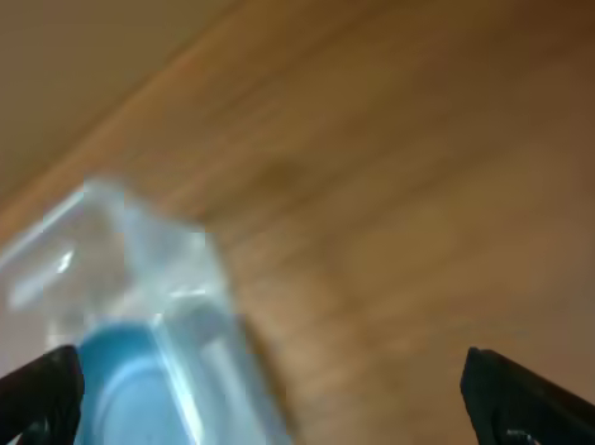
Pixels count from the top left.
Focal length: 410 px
> What side-to-side motion aligns the claw with the container at 71,281?
1: left: 20 cm
2: right: 20 cm
1
> If the hand keeps moving straight where it points, how far until the fingertips are level with the blue bowls at 128,388?
1: 23 cm
2: 218 cm
3: 103 cm
4: 49 cm
1
> how far till the fingertips are even with the container at 71,281
1: 25 cm
2: 96 cm
3: 49 cm
1
